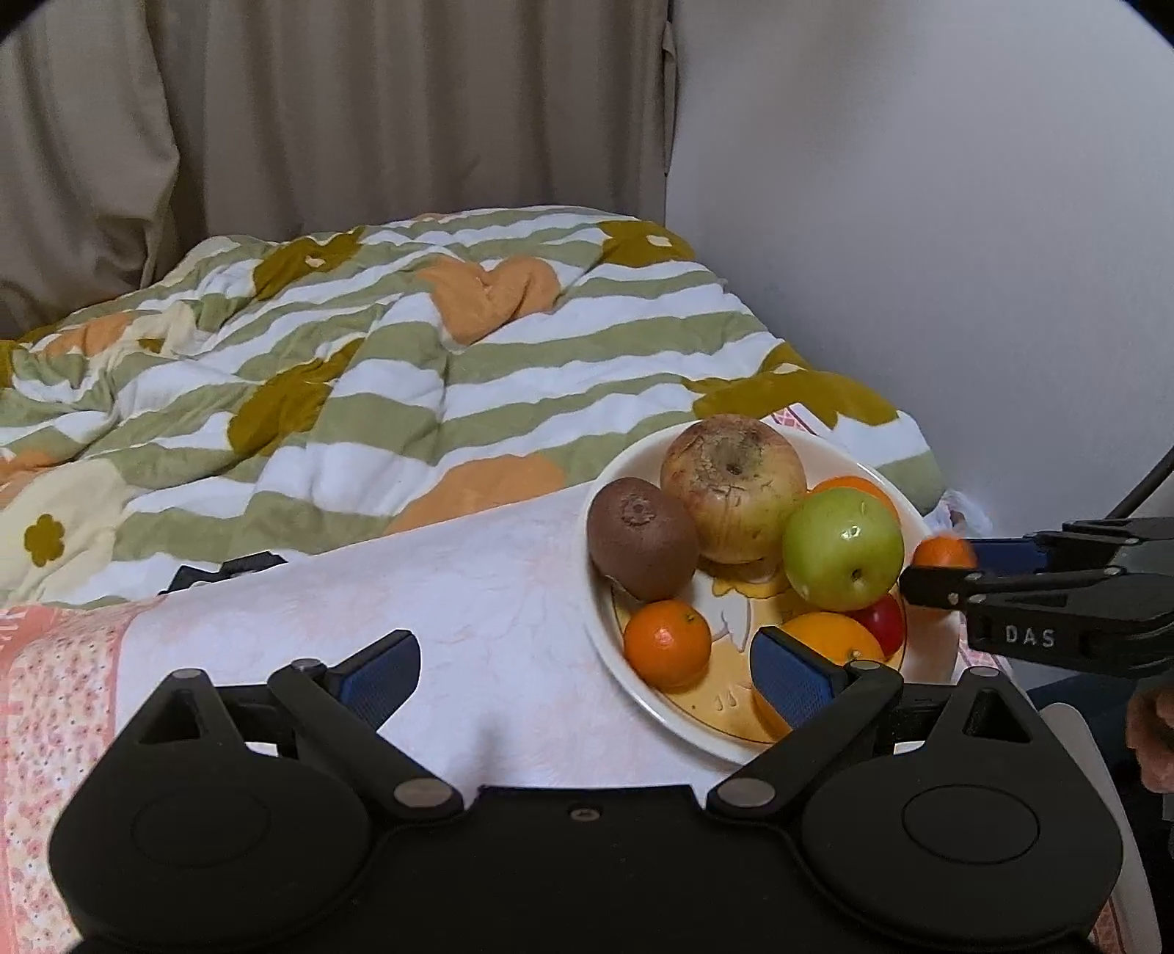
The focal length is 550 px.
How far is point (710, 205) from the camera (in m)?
1.015
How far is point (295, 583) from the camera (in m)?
0.264
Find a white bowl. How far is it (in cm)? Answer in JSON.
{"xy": [931, 647], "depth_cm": 22.4}
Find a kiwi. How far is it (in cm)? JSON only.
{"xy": [642, 534], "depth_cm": 21.3}
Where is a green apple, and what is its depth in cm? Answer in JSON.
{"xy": [841, 541], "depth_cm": 19.9}
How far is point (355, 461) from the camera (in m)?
0.504
